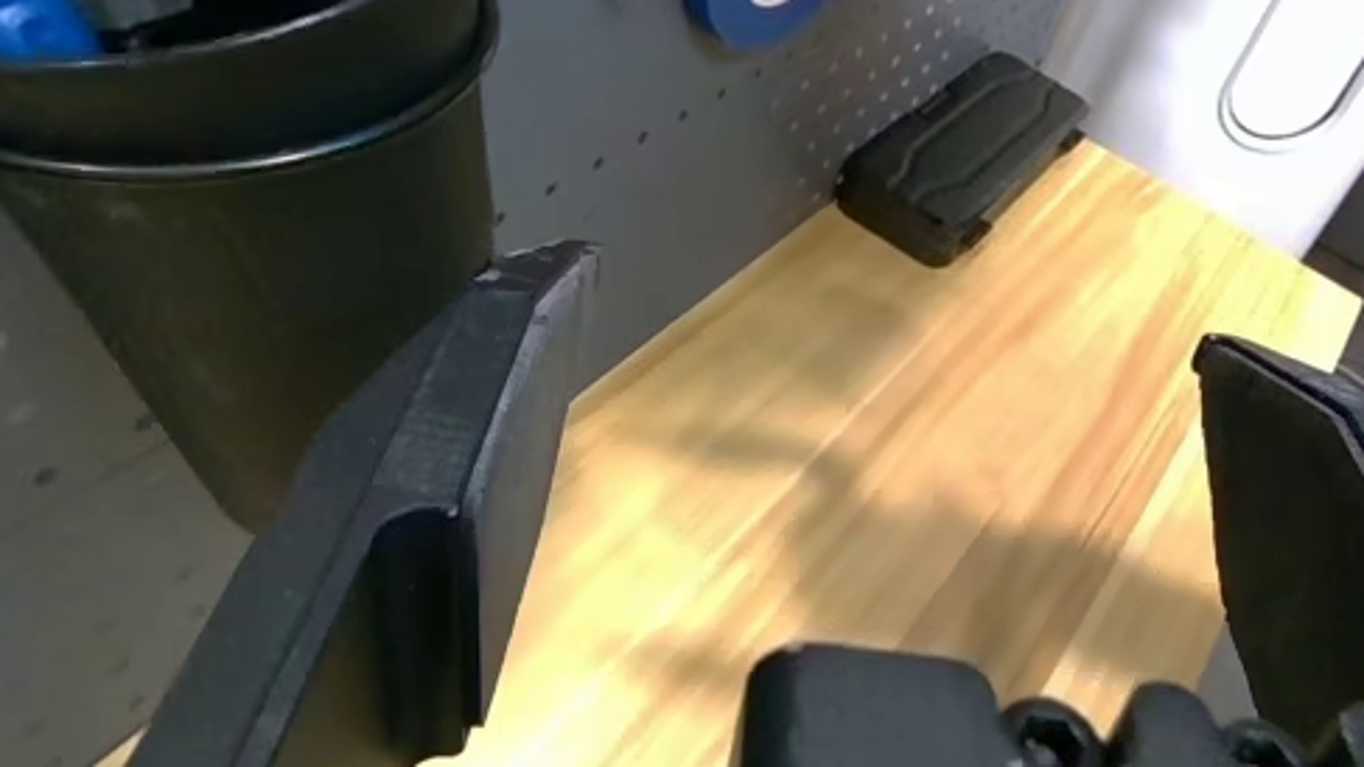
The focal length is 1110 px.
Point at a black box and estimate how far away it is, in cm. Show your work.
Pixel: (973, 149)
Edge pixels: (914, 110), (1010, 201)
Span in pixels = √((1010 - 914)² + (201 - 110)²) = 132 px
True span ≈ 8.5 cm
Depth = focal length × true span / span in pixels = 1110 × 8.5 / 132 = 71.5 cm
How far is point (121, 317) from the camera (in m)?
0.17
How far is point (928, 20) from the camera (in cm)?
62.4
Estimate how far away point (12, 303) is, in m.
0.24
